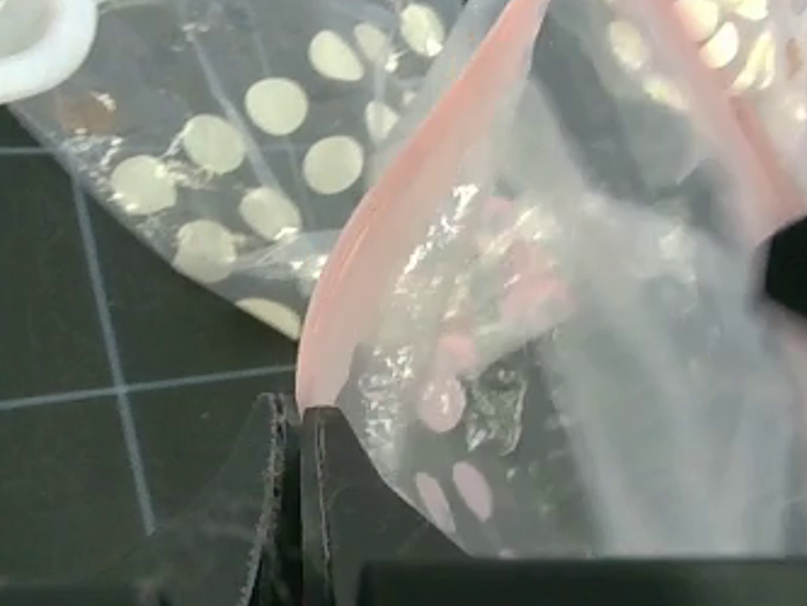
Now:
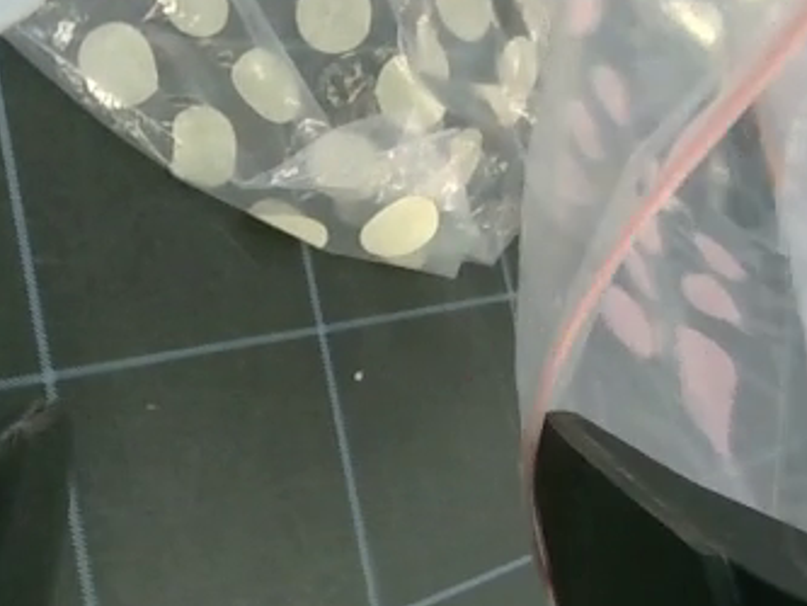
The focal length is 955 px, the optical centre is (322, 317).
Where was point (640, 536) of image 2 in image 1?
on the gripper
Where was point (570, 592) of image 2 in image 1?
on the gripper
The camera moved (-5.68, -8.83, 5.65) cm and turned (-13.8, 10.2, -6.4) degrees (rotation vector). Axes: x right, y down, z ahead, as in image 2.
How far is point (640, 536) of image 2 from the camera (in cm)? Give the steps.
In image 1: it moves with the camera, so can't triangulate
Estimated depth ~ 10.3 cm
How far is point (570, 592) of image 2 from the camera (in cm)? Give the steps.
In image 1: it moves with the camera, so can't triangulate
Estimated depth ~ 12.9 cm
